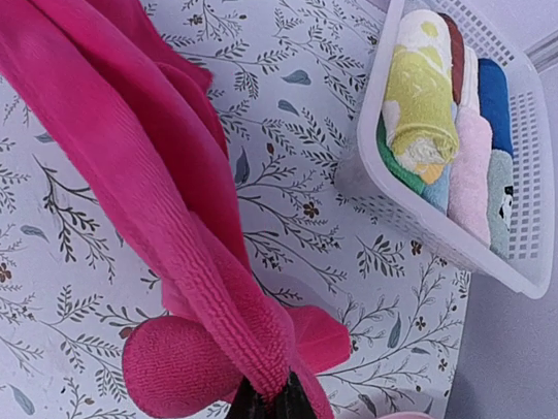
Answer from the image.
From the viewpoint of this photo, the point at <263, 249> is 11 in away.
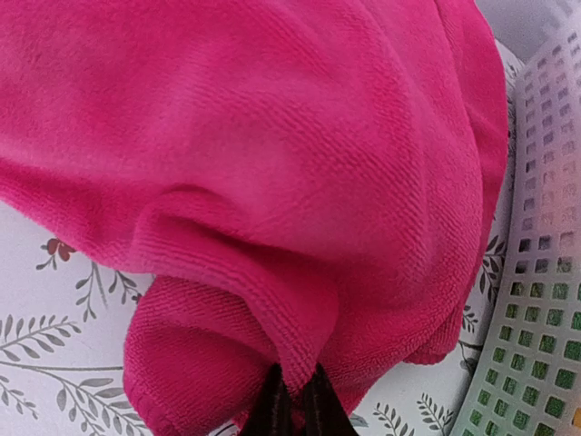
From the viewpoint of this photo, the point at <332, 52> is 3 in away.
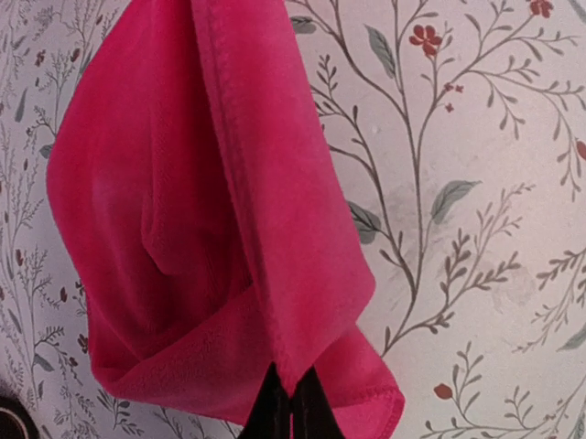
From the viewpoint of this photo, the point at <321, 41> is 5 in away.
